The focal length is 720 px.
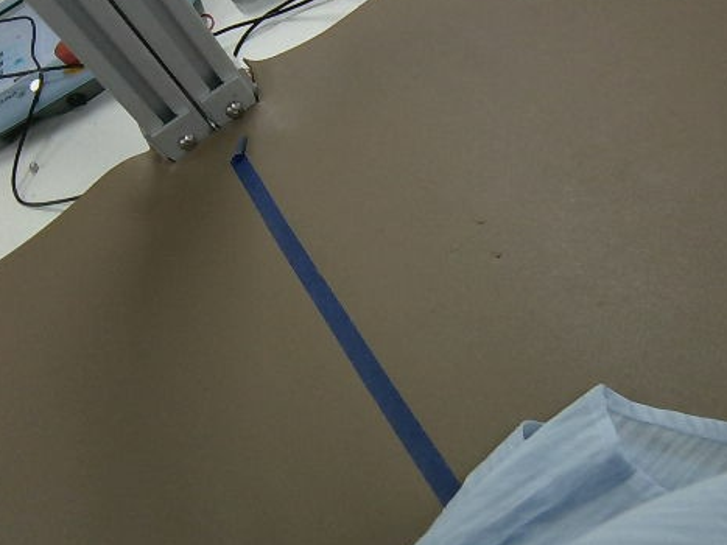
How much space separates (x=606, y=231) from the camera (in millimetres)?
298

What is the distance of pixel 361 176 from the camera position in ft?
1.223

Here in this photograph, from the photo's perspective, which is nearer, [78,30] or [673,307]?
[673,307]

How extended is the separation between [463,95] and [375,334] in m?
0.141

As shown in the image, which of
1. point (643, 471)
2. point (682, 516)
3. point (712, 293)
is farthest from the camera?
point (712, 293)

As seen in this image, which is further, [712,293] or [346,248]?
[346,248]

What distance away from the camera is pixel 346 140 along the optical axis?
393 millimetres

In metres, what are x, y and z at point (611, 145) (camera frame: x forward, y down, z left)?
(0.321, -0.058, -0.112)

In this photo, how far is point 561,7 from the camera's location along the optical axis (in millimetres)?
383

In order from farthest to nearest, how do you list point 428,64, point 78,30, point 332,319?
point 428,64 → point 78,30 → point 332,319

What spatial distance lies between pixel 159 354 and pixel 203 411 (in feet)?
0.153

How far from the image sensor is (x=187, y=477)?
316mm

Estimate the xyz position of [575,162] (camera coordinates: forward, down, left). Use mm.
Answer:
(324, -50, -97)

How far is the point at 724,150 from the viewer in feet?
0.972

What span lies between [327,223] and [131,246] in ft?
0.403

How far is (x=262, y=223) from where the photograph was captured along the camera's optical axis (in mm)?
383

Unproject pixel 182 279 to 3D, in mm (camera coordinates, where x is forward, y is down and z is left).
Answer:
(384, 4, 94)

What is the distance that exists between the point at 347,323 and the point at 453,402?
0.220 feet

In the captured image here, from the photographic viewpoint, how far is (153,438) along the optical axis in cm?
33.5

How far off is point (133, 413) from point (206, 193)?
0.130 meters

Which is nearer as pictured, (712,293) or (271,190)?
(712,293)

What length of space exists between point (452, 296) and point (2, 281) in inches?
11.27

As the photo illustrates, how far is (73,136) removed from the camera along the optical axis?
2.311ft
